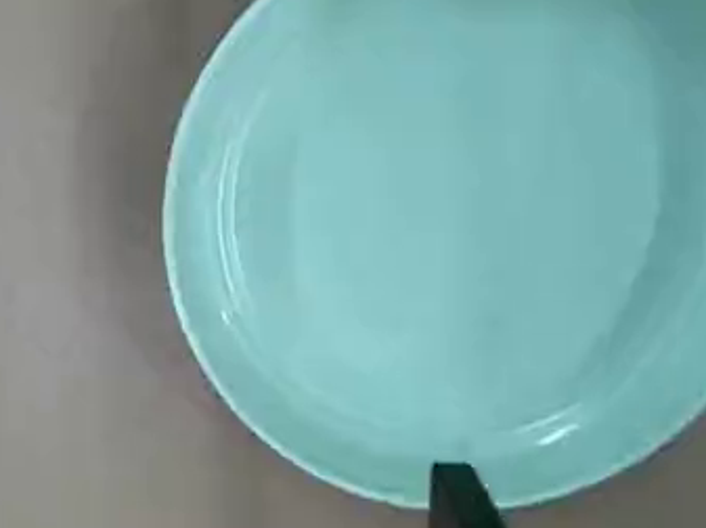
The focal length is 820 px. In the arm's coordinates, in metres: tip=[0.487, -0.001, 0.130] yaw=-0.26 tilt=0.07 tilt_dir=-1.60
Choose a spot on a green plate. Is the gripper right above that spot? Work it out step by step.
Green plate: pixel (480, 204)
Spot straight below the gripper: (215, 294)
Error right in the picture ≈ 0.090 m
Error up in the picture ≈ 0.028 m
Picture right, in the arm's axes = (cos(yaw), sin(yaw)) = (cos(-0.26), sin(-0.26)) = (0.966, -0.257)
Picture up, in the arm's axes = (-sin(yaw), cos(yaw)) = (0.257, 0.966)
Move = error right * picture right + error up * picture up = 0.090 * (0.966, -0.257) + 0.028 * (0.257, 0.966) = (0.094, 0.004) m
Goal = tip + move = (0.487, -0.001) + (0.094, 0.004) = (0.581, 0.003) m
Distance to move = sqrt(0.094^2 + 0.004^2) = 0.094 m
Lined up (within 0.02 m)? 0.094 >= 0.02, so no
